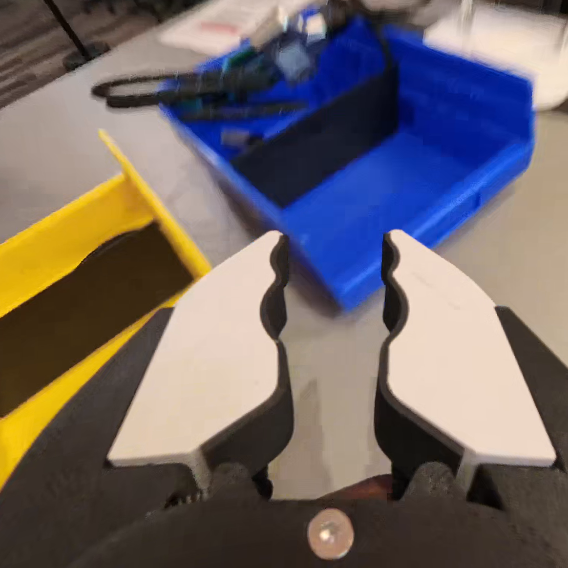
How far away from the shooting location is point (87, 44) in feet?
11.655

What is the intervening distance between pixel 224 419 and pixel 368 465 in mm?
207

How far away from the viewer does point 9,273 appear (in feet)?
1.383

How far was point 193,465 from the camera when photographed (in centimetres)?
6.7

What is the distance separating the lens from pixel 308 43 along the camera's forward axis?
34.8cm

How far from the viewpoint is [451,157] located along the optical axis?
1.202 ft

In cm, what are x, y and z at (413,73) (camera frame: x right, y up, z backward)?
(12.5, 19.8, -34.3)

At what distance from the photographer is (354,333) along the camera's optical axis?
0.981 ft

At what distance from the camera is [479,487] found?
6.1 centimetres

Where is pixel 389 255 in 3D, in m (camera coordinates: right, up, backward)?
(0.034, 0.009, -0.118)

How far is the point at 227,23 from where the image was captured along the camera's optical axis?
72.8 centimetres

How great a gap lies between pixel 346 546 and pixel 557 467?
35mm

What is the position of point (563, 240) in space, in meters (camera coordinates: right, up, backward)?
(0.225, 0.035, -0.282)

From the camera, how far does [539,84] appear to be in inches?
15.12
